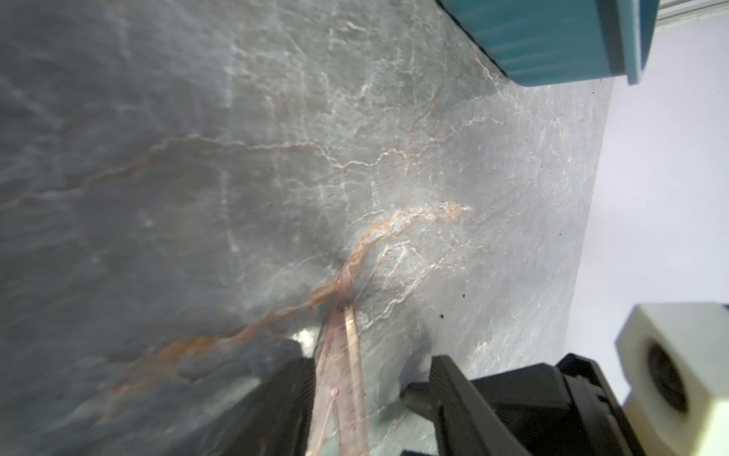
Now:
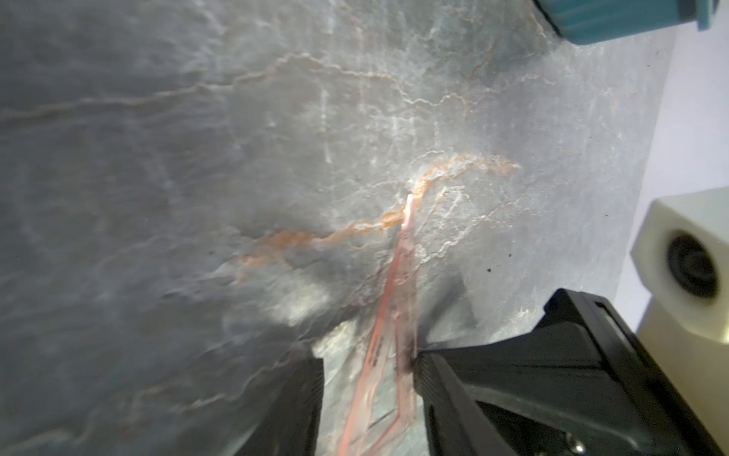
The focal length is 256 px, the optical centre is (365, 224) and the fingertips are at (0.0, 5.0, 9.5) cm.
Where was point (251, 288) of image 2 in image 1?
[128, 420]
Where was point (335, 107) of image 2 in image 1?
[240, 188]
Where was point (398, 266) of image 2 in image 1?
[333, 341]
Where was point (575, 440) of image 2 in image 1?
out of view
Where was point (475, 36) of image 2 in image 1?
[415, 88]
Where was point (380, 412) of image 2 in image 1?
out of view
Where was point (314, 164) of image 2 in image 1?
[214, 257]
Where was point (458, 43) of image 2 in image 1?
[395, 97]
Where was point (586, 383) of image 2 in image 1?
out of view
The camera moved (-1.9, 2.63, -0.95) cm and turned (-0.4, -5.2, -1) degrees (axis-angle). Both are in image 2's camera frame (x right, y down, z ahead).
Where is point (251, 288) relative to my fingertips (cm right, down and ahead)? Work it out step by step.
In image 1: (128, 420)
Lens distortion: small
With the camera's turn undone = (128, 420) rotated by (0.4, 5.2, 1) degrees = (166, 399)
Shift in y = 399 - 288 = 111 px
Pixels from centre = 399 - 224 = 175 px
Depth = (focal length * move down - pixels from centre * move ahead) / shift = (256 * 2.63 - 175 * (-0.95)) / 111 = (673.28 - (-166.25)) / 111 = 839.53 / 111 = 7.6 cm
Right of the camera = (x - centre x) * depth / focal length = (251 - 365) * 7.6 / 256 = -3.4 cm
Down from the camera = (y - centre y) * depth / focal length = (288 - 224) * 7.6 / 256 = 1.9 cm
From the fingertips = (right, down, depth) - fingertips = (-3.4, 1.9, 7.6) - (0.0, 5.0, 9.5) = (-3.4, -3.1, -1.9) cm
Between the fingers? no
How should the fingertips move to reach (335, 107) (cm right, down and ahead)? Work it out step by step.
In image 1: (240, 188)
Lens distortion: small
With the camera's turn undone = (240, 188) rotated by (0.4, 5.2, 1) degrees = (268, 186)
Shift in y = 186 - 107 = 79 px
Pixels from centre = 186 - 224 = -38 px
Depth = (focal length * move down - pixels from centre * move ahead) / shift = (256 * 2.63 - (-38) * (-0.95)) / 79 = (673.28 - 36.1) / 79 = 637.18 / 79 = 8.1 cm
Right of the camera: about -1.0 cm
Down from the camera: about -3.5 cm
From the fingertips = (right, down, depth) - fingertips = (-1.0, -3.5, 8.1) - (0.0, 5.0, 9.5) = (-1.0, -8.5, -1.4) cm
Between the fingers? no
